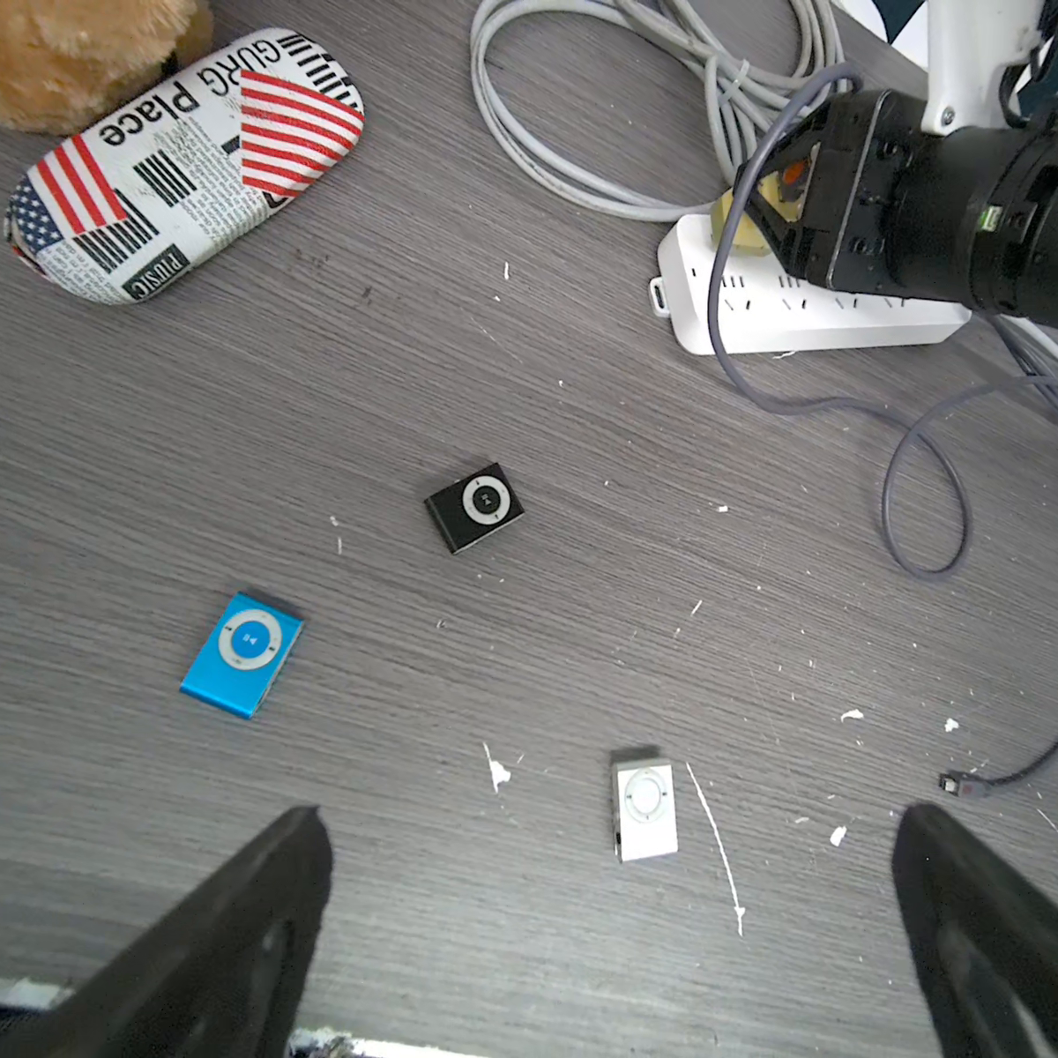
Question: What is the longest measurement of the flag-print case? Report lengths in centimetres. Return JSON.
Answer: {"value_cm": 16.1}

